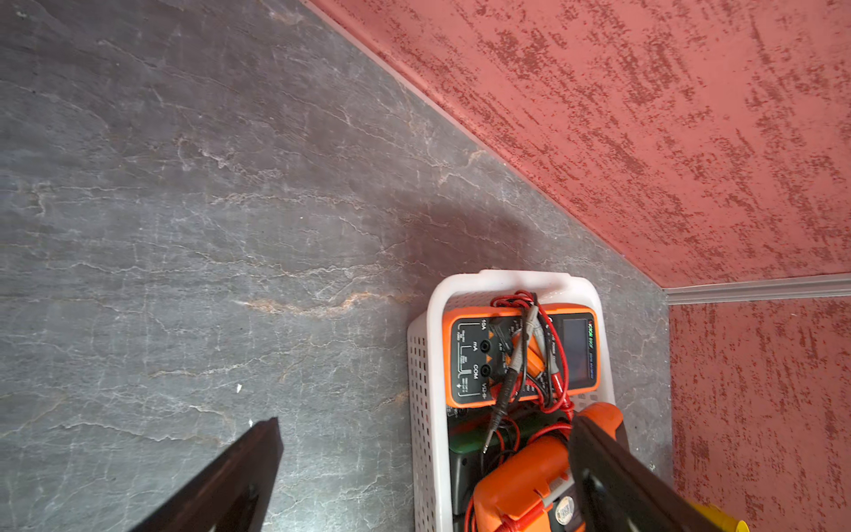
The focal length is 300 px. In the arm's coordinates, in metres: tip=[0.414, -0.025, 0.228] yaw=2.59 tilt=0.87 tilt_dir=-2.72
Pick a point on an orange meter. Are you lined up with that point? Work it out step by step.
Orange meter: at (576, 350)
Spot straight below the gripper: (290, 370)
Error right in the picture: about 0.236 m
Error up in the picture: about 0.014 m
Picture right, in the arm's axes = (cos(yaw), sin(yaw)) = (cos(2.59), sin(2.59)) = (-0.852, 0.524)
Picture up, in the arm's axes = (-sin(yaw), cos(yaw)) = (-0.524, -0.852)
Move = error right * picture right + error up * picture up = 0.236 * (-0.852, 0.524) + 0.014 * (-0.524, -0.852) = (-0.208, 0.112) m
Target = tip + move = (0.414, -0.025) + (-0.208, 0.112) = (0.206, 0.087) m
Length of the move = sqrt((-0.208)^2 + 0.112^2) = 0.236 m
Lined up (within 0.02 m)? 0.236 >= 0.02, so no
